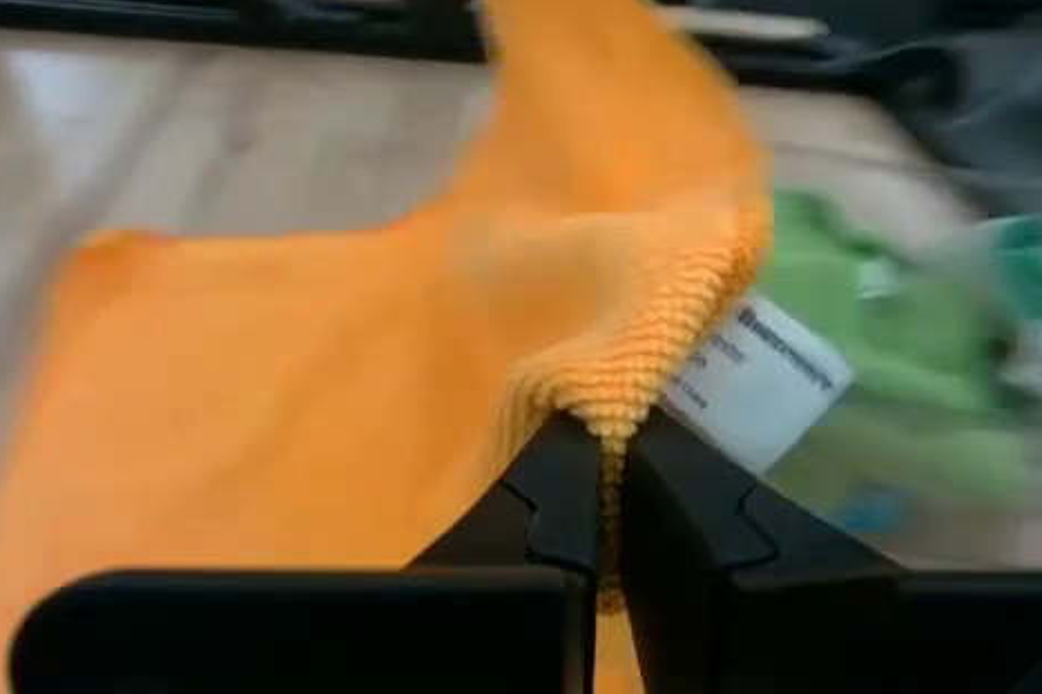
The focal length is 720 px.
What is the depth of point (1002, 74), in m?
2.782
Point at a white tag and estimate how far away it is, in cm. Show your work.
Position in the image: (764, 378)
Edges: (705, 338), (808, 427)
Size in pixels = sqrt((808 - 705)^2 + (427 - 338)^2) = 136 px
Actual size ≈ 2.0 cm
Depth = focal length * actual size / size in pixels = 720 * 2.0 / 136 = 10.6 cm
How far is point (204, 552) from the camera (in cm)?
24.4
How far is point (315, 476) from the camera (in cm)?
27.3
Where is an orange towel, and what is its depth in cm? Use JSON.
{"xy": [297, 384], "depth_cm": 30.6}
